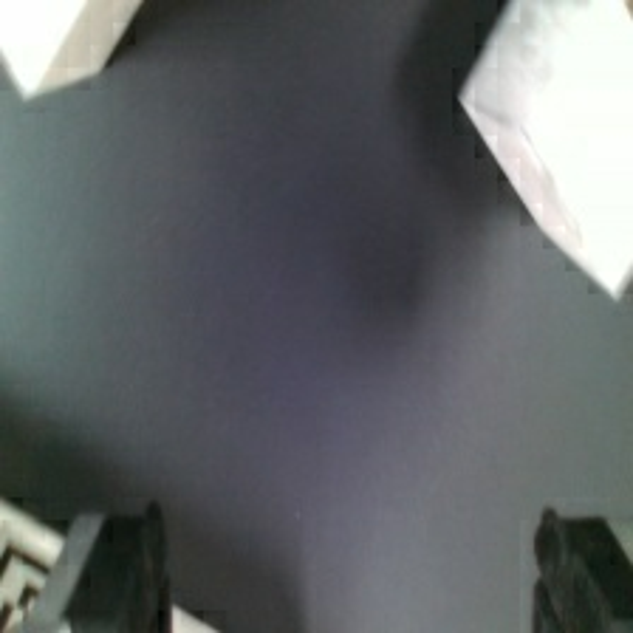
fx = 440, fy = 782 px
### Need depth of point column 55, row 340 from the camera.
0.115 meters.

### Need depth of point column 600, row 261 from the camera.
0.090 meters.

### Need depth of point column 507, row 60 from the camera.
0.084 meters.

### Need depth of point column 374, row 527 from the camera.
0.134 meters.

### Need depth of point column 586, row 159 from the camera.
0.086 meters.

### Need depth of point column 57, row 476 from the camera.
0.122 meters.

